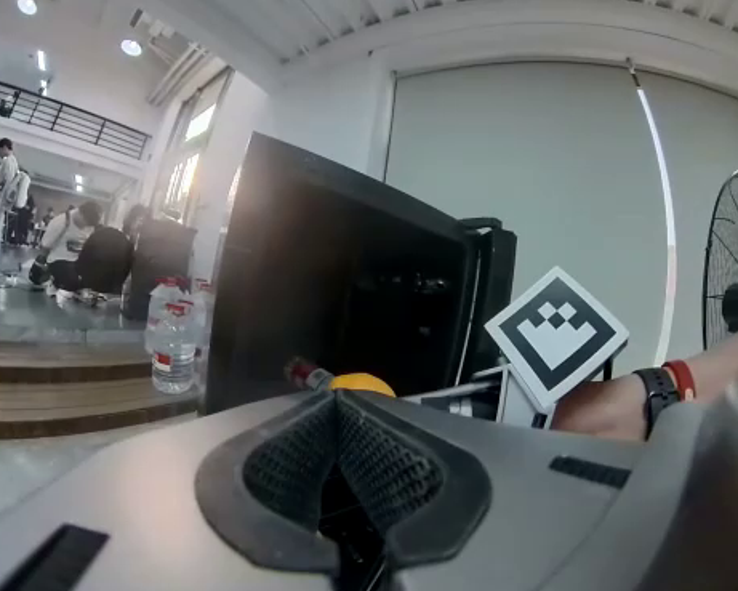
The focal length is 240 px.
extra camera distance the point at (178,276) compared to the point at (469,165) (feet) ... 1.4
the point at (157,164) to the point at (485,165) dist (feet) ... 20.8
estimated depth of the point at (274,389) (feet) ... 1.8
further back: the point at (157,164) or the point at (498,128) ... point at (157,164)
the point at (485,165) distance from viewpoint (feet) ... 4.4
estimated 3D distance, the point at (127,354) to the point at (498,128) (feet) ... 9.5
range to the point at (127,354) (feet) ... 3.7
